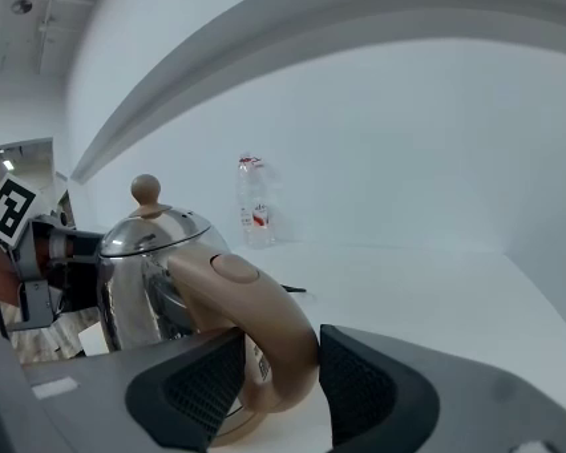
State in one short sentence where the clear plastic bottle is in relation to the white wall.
The clear plastic bottle is next to the white wall, standing in front of it.
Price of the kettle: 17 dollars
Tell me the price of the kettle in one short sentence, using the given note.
The kettle costs 17 dollars.
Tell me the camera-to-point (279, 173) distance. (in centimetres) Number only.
64.1
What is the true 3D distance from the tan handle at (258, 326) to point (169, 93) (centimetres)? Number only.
112.6
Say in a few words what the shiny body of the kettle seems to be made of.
Polished metal, likely stainless steel
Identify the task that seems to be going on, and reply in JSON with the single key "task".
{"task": "gripping a kettle by its handle"}
